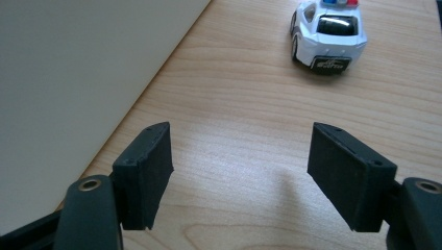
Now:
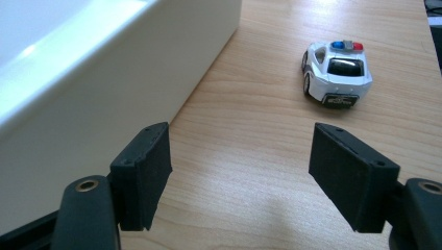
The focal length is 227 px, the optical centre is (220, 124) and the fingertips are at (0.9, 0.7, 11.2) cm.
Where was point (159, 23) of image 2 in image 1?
out of view
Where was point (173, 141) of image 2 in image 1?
[146, 113]
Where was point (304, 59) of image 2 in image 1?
[293, 21]
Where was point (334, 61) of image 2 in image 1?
[324, 20]
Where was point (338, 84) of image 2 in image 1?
[328, 45]
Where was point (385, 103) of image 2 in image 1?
[380, 68]
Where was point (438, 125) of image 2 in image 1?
[436, 91]
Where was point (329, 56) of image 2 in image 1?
[320, 13]
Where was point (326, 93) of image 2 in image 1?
[315, 55]
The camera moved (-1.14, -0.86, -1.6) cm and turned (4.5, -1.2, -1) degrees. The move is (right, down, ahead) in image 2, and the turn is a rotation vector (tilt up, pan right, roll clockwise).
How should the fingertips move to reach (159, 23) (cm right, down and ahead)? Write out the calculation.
Same point in image 1: out of view, so can't triangulate
Depth by eye ≈ 10.9 cm
Right of the camera = (x − centre x) × depth / focal length = (159 − 220) × 10.9 / 227 = -2.9 cm
Down from the camera = (y − centre y) × depth / focal length = (23 − 124) × 10.9 / 227 = -4.8 cm
Offset = (right, down, depth) − fingertips = (-2.9, -4.8, 10.9) − (0.9, 0.7, 11.2) = (-3.8, -5.5, -0.3) cm
Between the fingers? no
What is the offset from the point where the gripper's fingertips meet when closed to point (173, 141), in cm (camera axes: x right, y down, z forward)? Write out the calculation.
Same point in image 1: (146, 113)
Lens distortion: small
Without the rotation = (146, 113) rotated by (-4.5, 1.2, 1) degrees = (151, 130)
Disparity in x = 151 − 173 = -22 px
Pixels from centre = 151 − 220 = -69 px
Depth = (focal length × move right − pixels from centre × move ahead) / disparity = (227 × (-1.14) − (-69) × (-1.6)) / (-22) = (-258.78 − 110.4) / (-22) = -369.18 / (-22) = 16.8 cm
Right of the camera = (x − centre x) × depth / focal length = (173 − 220) × 16.8 / 227 = -3.5 cm
Down from the camera = (y − centre y) × depth / focal length = (141 − 124) × 16.8 / 227 = 1.3 cm
Offset = (right, down, depth) − fingertips = (-3.5, 1.3, 16.8) − (0.9, 0.7, 11.2) = (-4.4, 0.6, 5.6) cm
Between the fingers? no
